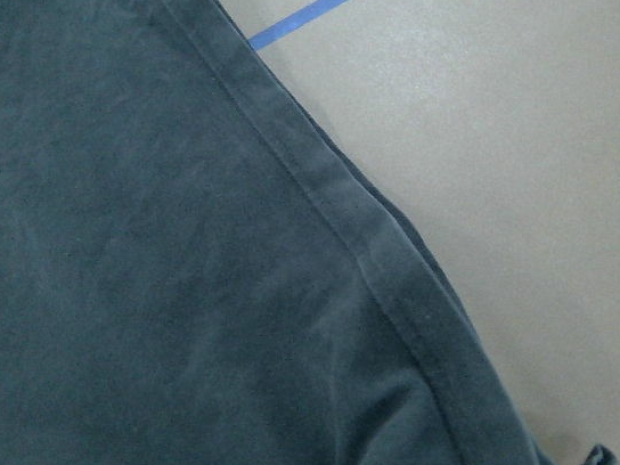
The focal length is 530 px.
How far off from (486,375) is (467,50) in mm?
154

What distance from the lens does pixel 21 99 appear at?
296mm

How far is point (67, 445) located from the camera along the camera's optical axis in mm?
222

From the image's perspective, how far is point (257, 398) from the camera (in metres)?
0.209

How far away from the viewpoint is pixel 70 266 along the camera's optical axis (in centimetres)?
25.4

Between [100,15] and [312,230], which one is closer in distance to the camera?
[312,230]

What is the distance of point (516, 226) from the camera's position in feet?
0.722

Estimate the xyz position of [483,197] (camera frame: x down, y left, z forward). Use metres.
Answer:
(-0.015, -0.075, 0.227)

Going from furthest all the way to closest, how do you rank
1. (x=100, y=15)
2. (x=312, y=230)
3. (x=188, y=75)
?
(x=100, y=15)
(x=188, y=75)
(x=312, y=230)

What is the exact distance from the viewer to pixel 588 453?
187 millimetres

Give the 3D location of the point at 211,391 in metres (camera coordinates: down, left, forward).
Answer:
(0.065, 0.040, 0.214)

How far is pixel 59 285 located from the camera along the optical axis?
0.252 m

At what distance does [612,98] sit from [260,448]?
0.207 metres

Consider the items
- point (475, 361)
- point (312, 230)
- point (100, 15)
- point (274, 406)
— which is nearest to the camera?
point (475, 361)

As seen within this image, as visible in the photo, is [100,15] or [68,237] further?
[100,15]

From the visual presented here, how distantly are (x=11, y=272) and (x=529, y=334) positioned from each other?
0.242 meters

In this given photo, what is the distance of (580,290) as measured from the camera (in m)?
0.206

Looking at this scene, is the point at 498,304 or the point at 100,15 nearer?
the point at 498,304

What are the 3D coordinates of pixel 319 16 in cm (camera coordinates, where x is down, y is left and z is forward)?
(-11.3, -0.5, 27.8)

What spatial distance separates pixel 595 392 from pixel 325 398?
3.96 inches

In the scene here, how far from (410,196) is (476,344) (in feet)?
0.247

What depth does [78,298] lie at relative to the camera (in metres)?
0.247

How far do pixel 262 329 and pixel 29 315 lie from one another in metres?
0.119
